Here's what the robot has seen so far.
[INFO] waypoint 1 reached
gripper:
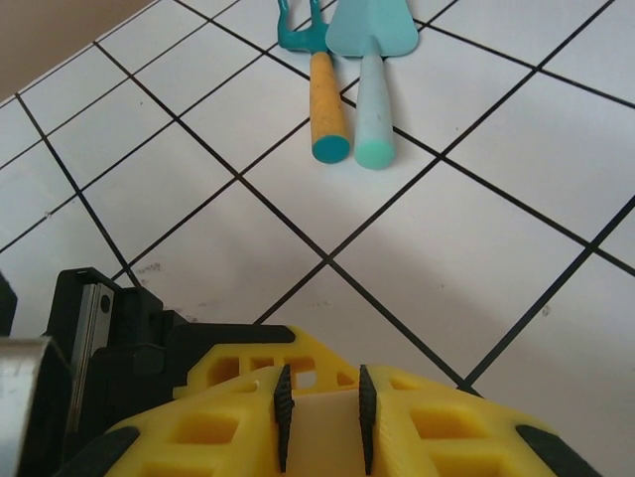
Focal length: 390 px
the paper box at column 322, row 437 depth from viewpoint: 9.8 cm.
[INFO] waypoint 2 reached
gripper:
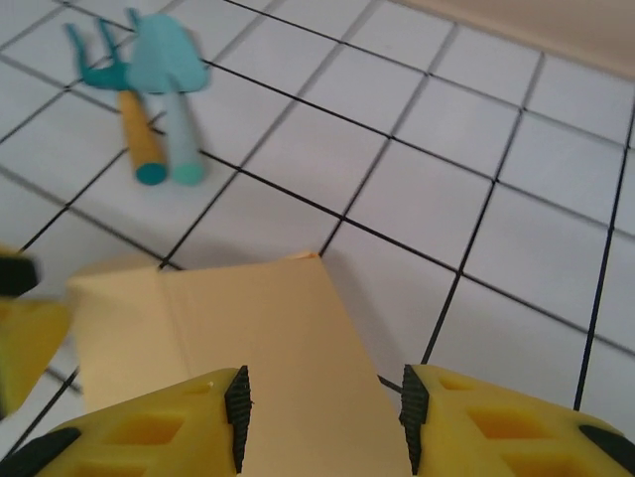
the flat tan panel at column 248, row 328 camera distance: 20.4 cm.
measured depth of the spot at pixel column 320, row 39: 42.5 cm.
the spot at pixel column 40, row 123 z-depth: 35.3 cm.
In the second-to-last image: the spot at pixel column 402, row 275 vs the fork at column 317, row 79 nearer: The spot at pixel column 402, row 275.
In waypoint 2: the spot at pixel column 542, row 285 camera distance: 29.5 cm.
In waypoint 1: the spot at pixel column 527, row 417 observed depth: 6.5 cm.
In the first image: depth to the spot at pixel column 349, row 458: 9.4 cm.
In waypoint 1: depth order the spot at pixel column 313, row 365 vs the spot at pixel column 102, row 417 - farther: The spot at pixel column 313, row 365.
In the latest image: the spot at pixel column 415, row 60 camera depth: 41.4 cm.
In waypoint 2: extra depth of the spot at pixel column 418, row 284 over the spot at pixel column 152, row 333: 11.6 cm.
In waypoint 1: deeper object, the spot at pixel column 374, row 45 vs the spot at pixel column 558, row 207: The spot at pixel column 374, row 45.
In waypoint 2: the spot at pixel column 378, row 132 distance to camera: 36.4 cm.
